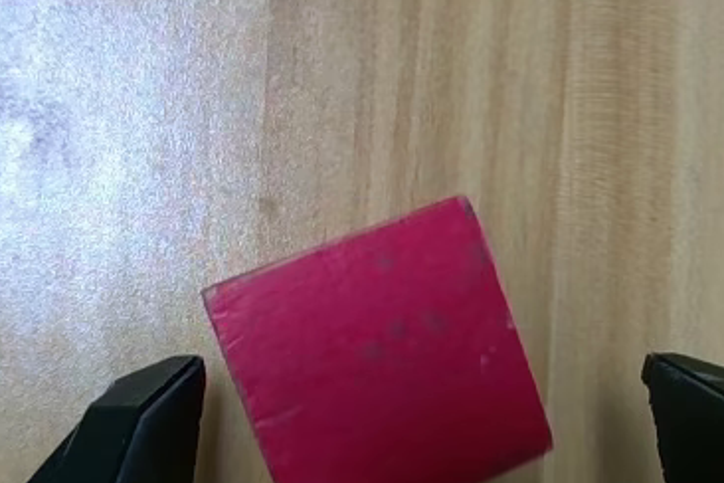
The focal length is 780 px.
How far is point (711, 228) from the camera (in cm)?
15.7
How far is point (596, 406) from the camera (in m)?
0.153
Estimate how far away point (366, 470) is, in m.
0.105
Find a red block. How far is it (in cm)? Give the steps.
Location: (374, 353)
Opposite edges: (251, 423), (514, 323)
Size in pixels = √((514 − 251)² + (423 − 323)²) = 281 px
Real size ≈ 3.9 cm
Depth = focal length × real size / size in pixels = 780 × 3.9 / 281 = 10.8 cm
